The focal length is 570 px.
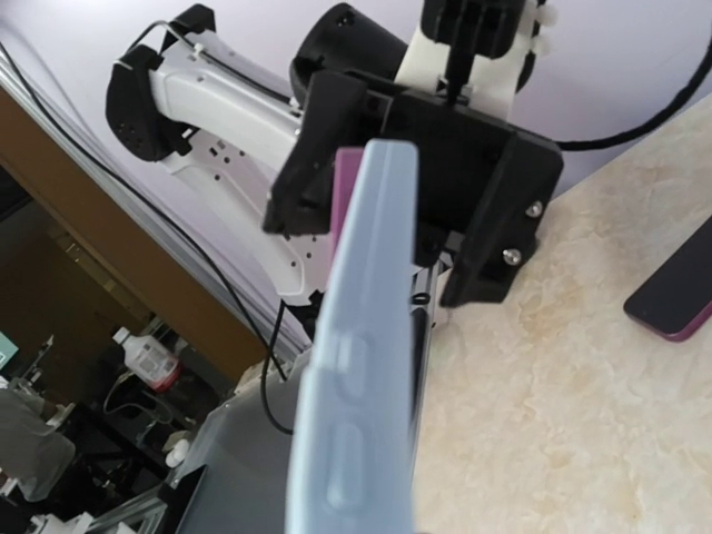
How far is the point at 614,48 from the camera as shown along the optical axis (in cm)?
60.6

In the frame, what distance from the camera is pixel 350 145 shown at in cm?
23.1

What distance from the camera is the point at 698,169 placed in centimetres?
49.0

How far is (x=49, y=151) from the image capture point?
1.564 meters

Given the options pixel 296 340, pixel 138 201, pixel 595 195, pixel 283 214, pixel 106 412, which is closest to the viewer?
pixel 283 214

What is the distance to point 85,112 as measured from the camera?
0.800 m

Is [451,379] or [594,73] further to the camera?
[594,73]

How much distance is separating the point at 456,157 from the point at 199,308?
1629mm

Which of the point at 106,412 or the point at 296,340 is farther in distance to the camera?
the point at 106,412

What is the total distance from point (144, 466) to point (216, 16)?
3.322m

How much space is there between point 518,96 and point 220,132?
412 mm

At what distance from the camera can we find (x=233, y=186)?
0.497 meters

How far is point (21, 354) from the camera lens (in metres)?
3.273

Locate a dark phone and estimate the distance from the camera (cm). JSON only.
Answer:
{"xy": [679, 293], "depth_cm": 38.8}

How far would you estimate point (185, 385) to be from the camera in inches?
40.20

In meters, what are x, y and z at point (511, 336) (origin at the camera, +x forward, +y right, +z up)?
(0.532, 0.154, -0.067)

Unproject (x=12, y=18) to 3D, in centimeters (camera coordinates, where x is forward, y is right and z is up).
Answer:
(74.0, -51.0, 37.6)

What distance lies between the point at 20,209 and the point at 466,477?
4.882 metres
